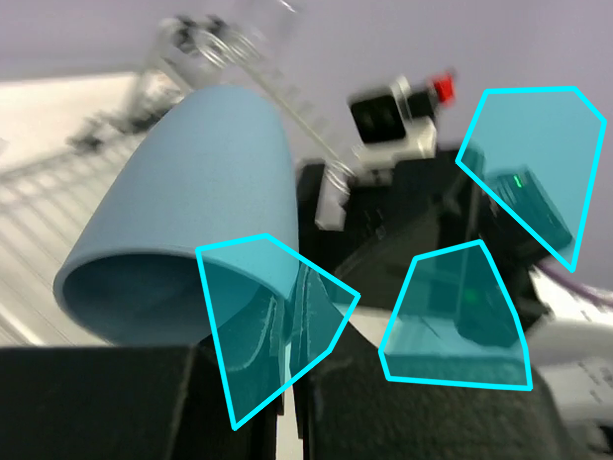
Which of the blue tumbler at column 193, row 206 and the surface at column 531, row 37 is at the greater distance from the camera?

the surface at column 531, row 37

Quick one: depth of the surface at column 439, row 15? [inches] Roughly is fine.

roughly 24 inches

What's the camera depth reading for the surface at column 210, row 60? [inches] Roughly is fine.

roughly 18 inches

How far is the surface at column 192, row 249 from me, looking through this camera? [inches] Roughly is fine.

roughly 4 inches

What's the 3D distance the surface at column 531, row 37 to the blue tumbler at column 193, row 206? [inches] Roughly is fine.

roughly 25 inches

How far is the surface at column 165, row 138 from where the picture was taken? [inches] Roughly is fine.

roughly 5 inches

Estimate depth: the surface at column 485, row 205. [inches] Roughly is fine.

roughly 11 inches

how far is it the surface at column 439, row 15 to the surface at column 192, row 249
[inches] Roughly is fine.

roughly 26 inches

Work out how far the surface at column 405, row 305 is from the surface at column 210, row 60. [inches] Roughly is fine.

roughly 15 inches

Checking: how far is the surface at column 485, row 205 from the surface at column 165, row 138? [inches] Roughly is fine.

roughly 9 inches

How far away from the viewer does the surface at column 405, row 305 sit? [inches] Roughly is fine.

roughly 8 inches

